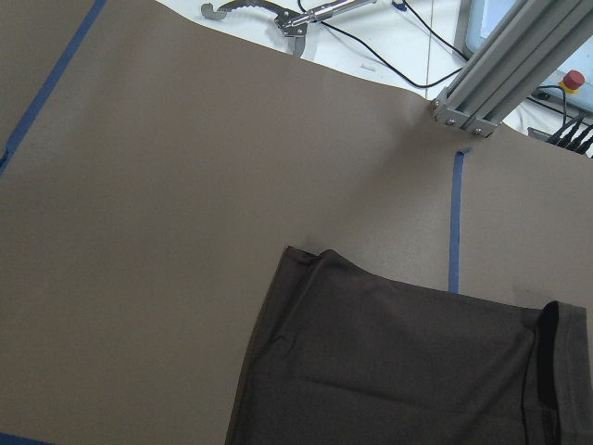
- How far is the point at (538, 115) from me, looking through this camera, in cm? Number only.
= 67
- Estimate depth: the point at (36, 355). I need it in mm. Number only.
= 295
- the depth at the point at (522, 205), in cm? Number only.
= 46
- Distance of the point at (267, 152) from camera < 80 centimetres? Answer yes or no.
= Yes.
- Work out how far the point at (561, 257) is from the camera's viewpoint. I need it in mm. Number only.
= 440
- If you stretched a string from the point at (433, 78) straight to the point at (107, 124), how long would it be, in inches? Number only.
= 19
